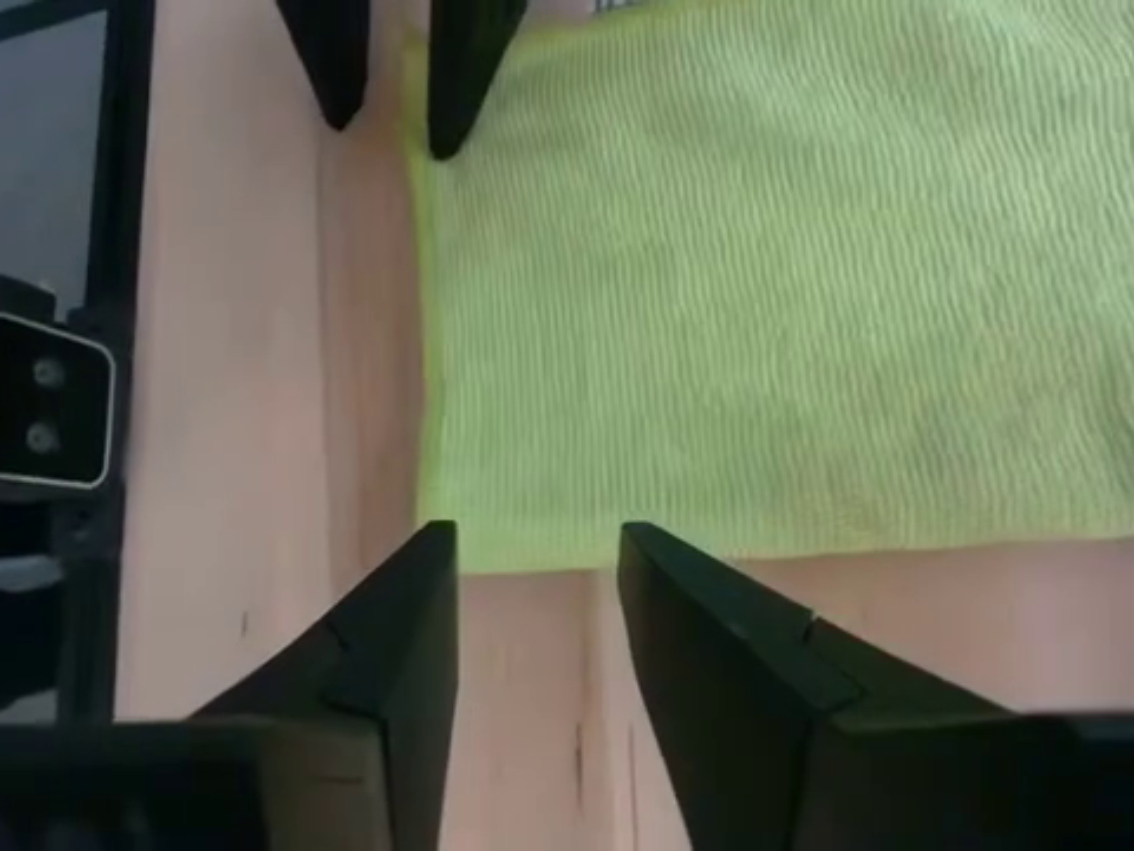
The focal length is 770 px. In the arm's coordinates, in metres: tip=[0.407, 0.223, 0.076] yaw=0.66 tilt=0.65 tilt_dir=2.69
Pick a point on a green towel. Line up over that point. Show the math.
Green towel: pixel (832, 232)
Spot straight below the gripper: (640, 571)
Offset right in the picture ≈ 0.050 m
Offset up in the picture ≈ 0.080 m
Picture right, in the arm's axes = (cos(yaw), sin(yaw)) = (cos(0.66), sin(0.66)) = (0.790, 0.613)
Picture up, in the arm's axes = (-sin(yaw), cos(yaw)) = (-0.613, 0.790)
Move = offset right × picture right + offset up × picture up = 0.050 × (0.790, 0.613) + 0.080 × (-0.613, 0.790) = (-0.010, 0.094) m
New position = tip + move = (0.407, 0.223) + (-0.010, 0.094) = (0.397, 0.317) m
Length of the move = √((-0.010)² + 0.094²) = 0.095 m
Lined up already (within 0.02 m)? 0.095 ≥ 0.02, so no
